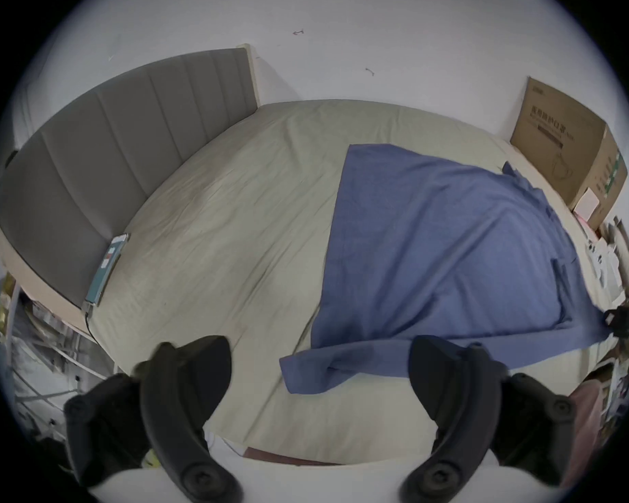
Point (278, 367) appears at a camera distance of 15.6 centimeters.
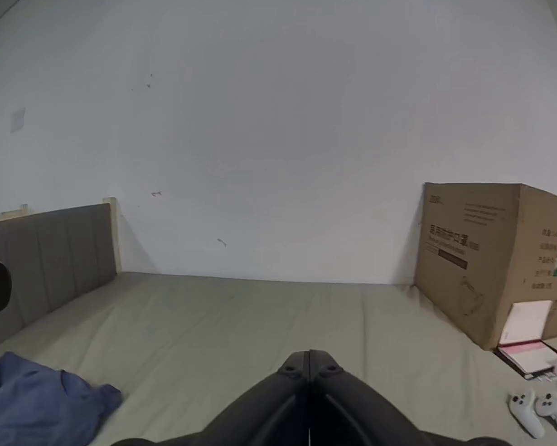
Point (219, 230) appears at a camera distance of 116.1 centimeters.
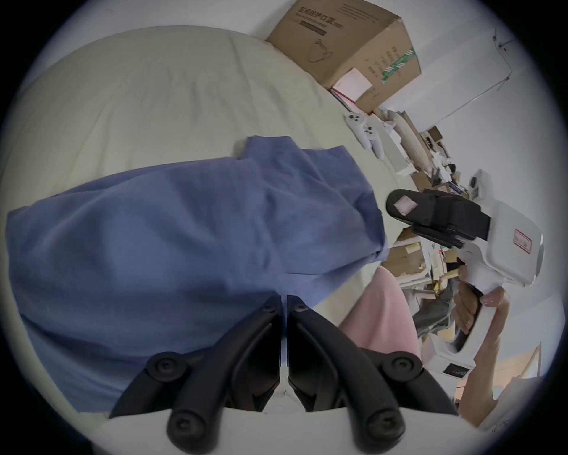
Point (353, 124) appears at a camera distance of 41.9 centimeters.
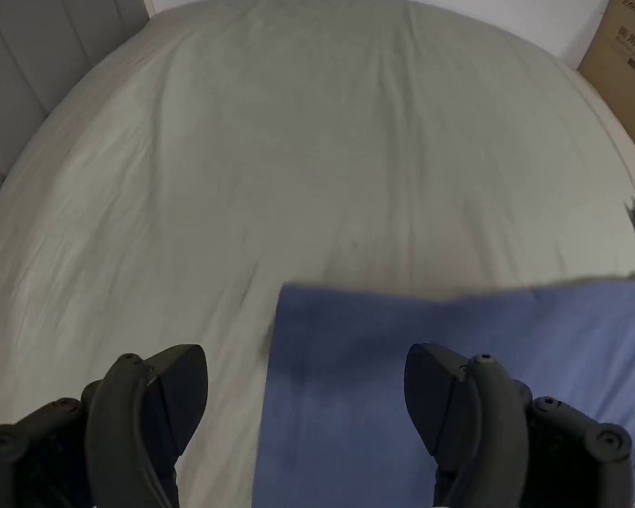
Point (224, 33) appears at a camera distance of 30.0 centimeters.
